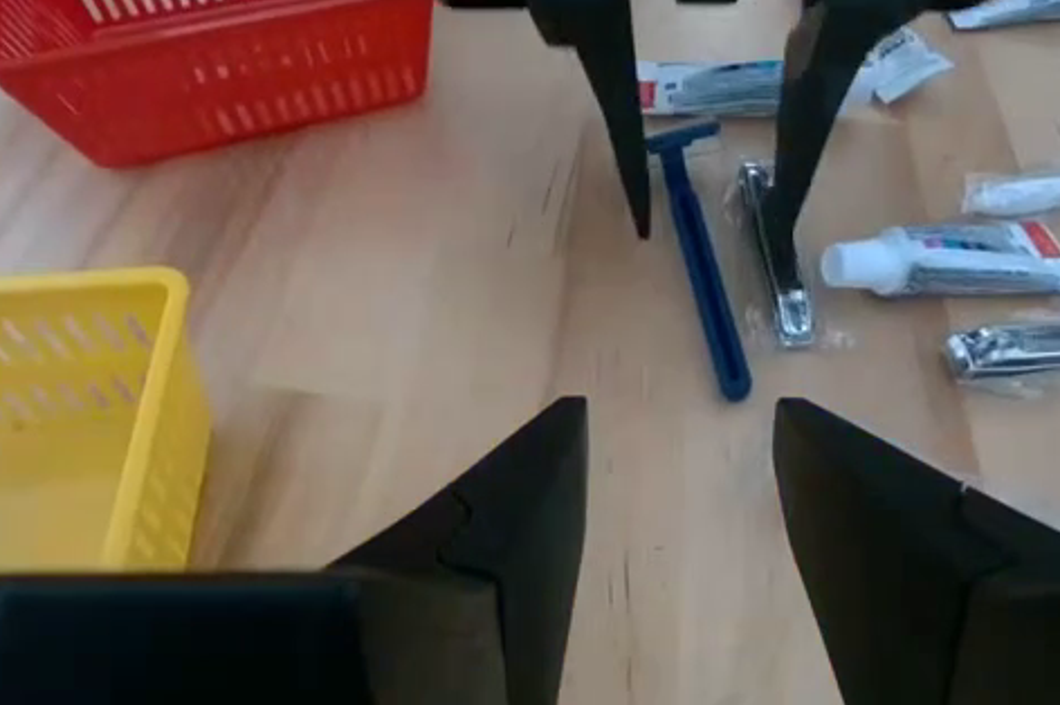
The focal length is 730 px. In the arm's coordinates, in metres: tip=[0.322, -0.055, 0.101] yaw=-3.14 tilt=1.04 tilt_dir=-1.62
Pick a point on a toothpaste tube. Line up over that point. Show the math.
Toothpaste tube: at (946, 257)
Going straight down, the gripper lands at: (626, 635)
Gap right in the image ≈ 0.107 m
Gap up in the image ≈ 0.118 m
Image right, in the arm's axes = (cos(yaw), sin(yaw)) = (cos(-3.14), sin(-3.14)) = (-1.000, -0.002)
Image up, in the arm's axes = (-sin(yaw), cos(yaw)) = (0.002, -1.000)
Move = gap right · image right + gap up · image up = 0.107 · (-1.000, -0.002) + 0.118 · (0.002, -1.000) = (-0.107, -0.118) m
Target = tip + move = (0.322, -0.055) + (-0.107, -0.118) = (0.215, -0.173) m
Distance to move = √((-0.107)² + (-0.118)²) = 0.159 m
Lined up already (within 0.02 m)? 0.159 ≥ 0.02, so no
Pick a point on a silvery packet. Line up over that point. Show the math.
Silvery packet: at (1052, 349)
Going straight down, the gripper lands at: (626, 635)
Gap right in the image ≈ 0.140 m
Gap up in the image ≈ 0.089 m
Image right, in the arm's axes = (cos(yaw), sin(yaw)) = (cos(-3.14), sin(-3.14)) = (-1.000, -0.002)
Image up, in the arm's axes = (-sin(yaw), cos(yaw)) = (0.002, -1.000)
Move = gap right · image right + gap up · image up = 0.140 · (-1.000, -0.002) + 0.089 · (0.002, -1.000) = (-0.140, -0.089) m
Target = tip + move = (0.322, -0.055) + (-0.140, -0.089) = (0.182, -0.144) m
Distance to move = √((-0.140)² + (-0.089)²) = 0.166 m
Lined up already (within 0.02 m)? 0.166 ≥ 0.02, so no
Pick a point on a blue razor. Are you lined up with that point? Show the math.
Blue razor: at (697, 257)
Going straight down, the gripper lands at: (626, 635)
Gap right in the image ≈ 0.024 m
Gap up in the image ≈ 0.127 m
Image right, in the arm's axes = (cos(yaw), sin(yaw)) = (cos(-3.14), sin(-3.14)) = (-1.000, -0.002)
Image up, in the arm's axes = (-sin(yaw), cos(yaw)) = (0.002, -1.000)
Move = gap right · image right + gap up · image up = 0.024 · (-1.000, -0.002) + 0.127 · (0.002, -1.000) = (-0.024, -0.127) m
Target = tip + move = (0.322, -0.055) + (-0.024, -0.127) = (0.298, -0.182) m
Distance to move = √((-0.024)² + (-0.127)²) = 0.129 m
Lined up (within 0.02 m)? 0.129 ≥ 0.02, so no
